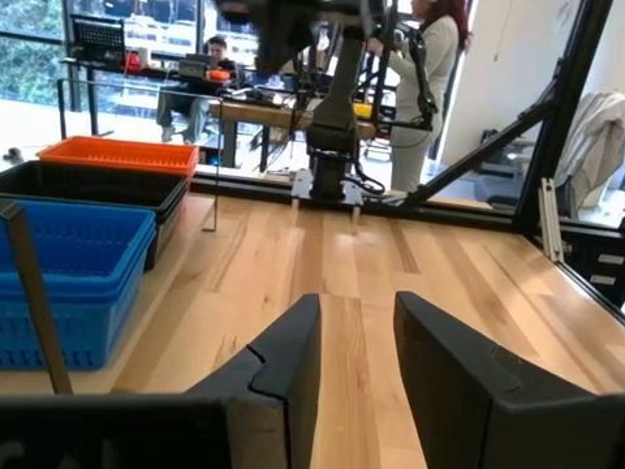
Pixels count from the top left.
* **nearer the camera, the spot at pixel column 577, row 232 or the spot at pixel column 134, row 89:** the spot at pixel column 577, row 232
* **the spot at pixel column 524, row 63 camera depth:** 3.72 m
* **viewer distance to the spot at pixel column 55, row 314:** 0.23 m
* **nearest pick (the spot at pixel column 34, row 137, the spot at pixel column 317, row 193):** the spot at pixel column 317, row 193
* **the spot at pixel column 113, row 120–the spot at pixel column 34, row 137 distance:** 0.63 m
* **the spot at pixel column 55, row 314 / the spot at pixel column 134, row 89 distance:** 3.59 m
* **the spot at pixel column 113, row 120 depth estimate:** 3.57 m
